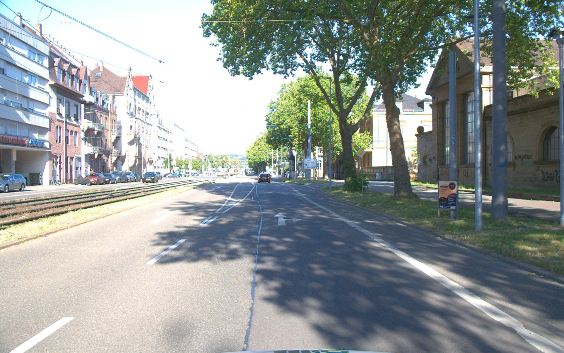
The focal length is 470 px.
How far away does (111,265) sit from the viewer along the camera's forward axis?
7.88m

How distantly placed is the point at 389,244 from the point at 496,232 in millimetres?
2755

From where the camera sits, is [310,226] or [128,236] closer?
[128,236]

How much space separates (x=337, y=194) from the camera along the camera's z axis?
32.4 meters

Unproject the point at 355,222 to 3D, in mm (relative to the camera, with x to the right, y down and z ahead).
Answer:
(2316, 1569, 15945)

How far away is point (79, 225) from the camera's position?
13.0 m

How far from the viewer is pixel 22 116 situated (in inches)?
1979

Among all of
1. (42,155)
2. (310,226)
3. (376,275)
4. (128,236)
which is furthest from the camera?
(42,155)

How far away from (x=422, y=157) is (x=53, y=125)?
44.0 meters

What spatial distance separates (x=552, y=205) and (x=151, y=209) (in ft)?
51.3

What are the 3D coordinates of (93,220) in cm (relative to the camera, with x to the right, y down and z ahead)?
(-579, 133, 1425)

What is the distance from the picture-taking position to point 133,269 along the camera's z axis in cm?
751

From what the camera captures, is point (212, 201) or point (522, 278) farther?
point (212, 201)

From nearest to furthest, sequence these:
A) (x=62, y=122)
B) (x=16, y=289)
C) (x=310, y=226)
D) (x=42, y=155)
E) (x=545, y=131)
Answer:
(x=16, y=289) < (x=310, y=226) < (x=545, y=131) < (x=42, y=155) < (x=62, y=122)

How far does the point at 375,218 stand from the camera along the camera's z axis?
1793 cm

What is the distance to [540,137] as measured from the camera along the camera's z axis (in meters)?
27.1

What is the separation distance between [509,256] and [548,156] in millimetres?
21014

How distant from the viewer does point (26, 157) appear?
5668 centimetres

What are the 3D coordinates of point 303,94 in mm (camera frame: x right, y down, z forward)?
(2410, -10829, 68220)

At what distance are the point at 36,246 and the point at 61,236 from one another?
1.59 meters

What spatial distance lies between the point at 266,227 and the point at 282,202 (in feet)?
40.7

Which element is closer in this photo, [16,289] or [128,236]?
[16,289]

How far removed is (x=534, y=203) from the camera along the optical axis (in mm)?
19590
